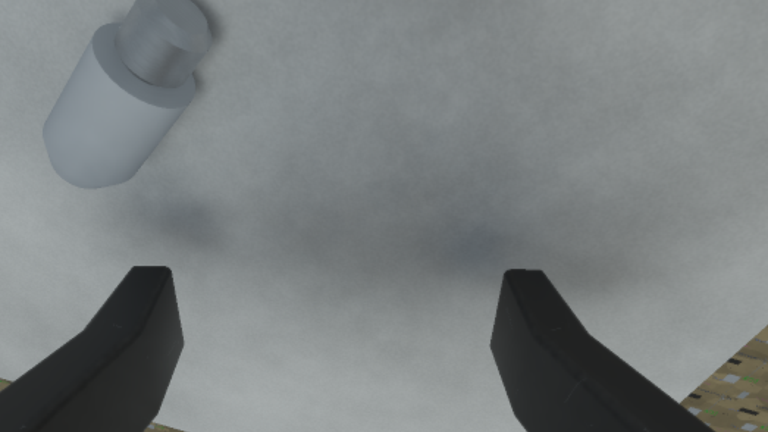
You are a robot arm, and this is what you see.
how do i move the hand so it points straight at the plug, left/right and up/down
Reply in plain English. Roughly 37 millimeters to the left and 44 millimeters up.
Give the horizontal offset in the image from the fingertips to pixel 273,347. Reply in plain English. 21 millimeters to the left, roughly.
Along the direction of approach, how far does the plug lie ahead of the tips? Reply in plain English. Estimated 7 millimeters.
